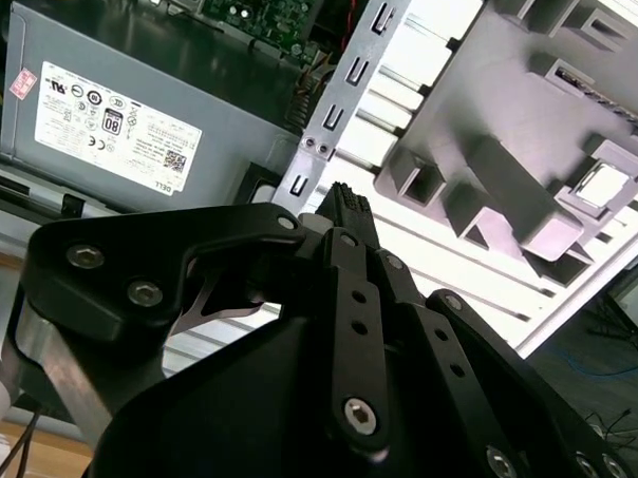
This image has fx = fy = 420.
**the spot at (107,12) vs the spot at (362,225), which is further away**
the spot at (107,12)

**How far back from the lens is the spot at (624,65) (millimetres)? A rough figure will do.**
roughly 324 millimetres

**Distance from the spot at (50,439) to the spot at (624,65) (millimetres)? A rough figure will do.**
roughly 1122 millimetres

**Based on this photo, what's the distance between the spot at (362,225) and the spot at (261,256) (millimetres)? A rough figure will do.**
roughly 47 millimetres

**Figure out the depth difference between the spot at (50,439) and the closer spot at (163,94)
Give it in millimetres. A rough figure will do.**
roughly 671 millimetres

